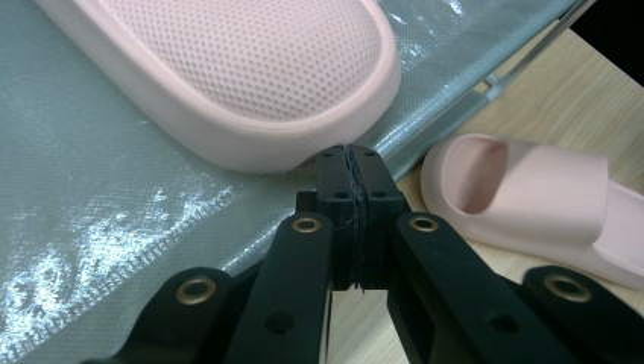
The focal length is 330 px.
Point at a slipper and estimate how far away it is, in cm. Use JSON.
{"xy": [526, 196], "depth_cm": 26.3}
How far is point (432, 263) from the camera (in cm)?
6.5
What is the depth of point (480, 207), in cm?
28.0
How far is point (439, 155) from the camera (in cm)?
30.9
